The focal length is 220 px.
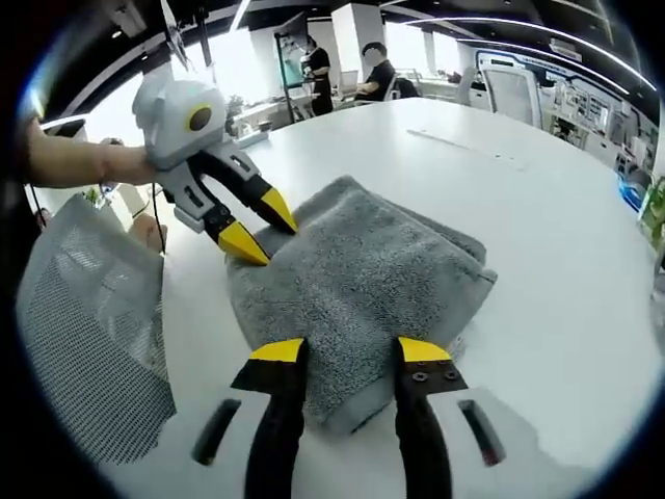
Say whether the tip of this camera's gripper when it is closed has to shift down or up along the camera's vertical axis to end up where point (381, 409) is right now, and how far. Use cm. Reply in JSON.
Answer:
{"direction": "down", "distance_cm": 4.3}

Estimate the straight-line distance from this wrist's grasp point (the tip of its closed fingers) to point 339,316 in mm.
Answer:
17

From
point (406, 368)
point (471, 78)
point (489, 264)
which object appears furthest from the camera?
point (471, 78)

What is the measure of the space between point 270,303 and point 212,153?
0.151 metres

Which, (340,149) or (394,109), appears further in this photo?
(394,109)

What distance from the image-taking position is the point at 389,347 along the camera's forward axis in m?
0.112

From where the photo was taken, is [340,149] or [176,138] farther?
[340,149]

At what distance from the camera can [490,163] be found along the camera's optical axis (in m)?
0.313

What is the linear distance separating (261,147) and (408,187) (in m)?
0.484

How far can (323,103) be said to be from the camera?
7.176 ft

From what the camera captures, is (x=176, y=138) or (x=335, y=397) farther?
(x=176, y=138)

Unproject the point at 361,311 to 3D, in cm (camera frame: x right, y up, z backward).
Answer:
(1.1, -4.3, -13.2)

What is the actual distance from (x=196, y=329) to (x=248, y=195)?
0.456 ft

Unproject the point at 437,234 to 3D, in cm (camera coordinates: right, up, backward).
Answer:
(7.1, 0.6, -15.6)

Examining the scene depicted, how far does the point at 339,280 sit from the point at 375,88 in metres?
2.244

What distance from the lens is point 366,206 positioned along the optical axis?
7.54 inches

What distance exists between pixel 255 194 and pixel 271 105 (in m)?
2.398

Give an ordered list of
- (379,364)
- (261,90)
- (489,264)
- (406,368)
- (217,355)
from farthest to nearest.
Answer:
(261,90) → (489,264) → (217,355) → (379,364) → (406,368)

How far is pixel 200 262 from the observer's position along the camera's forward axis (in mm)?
232

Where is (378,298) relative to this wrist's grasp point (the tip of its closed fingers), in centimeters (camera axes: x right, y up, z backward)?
(1.0, 2.0, -0.6)

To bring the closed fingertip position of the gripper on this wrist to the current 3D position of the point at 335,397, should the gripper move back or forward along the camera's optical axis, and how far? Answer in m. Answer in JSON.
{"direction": "back", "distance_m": 0.031}

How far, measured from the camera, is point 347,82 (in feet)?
10.957

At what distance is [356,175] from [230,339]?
0.903 ft

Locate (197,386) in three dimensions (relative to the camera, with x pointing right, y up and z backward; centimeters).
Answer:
(-12.1, -11.9, -12.2)

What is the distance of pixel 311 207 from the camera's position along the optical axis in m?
0.212

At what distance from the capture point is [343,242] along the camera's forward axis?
0.567ft

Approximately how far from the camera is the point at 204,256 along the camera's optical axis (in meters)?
0.239
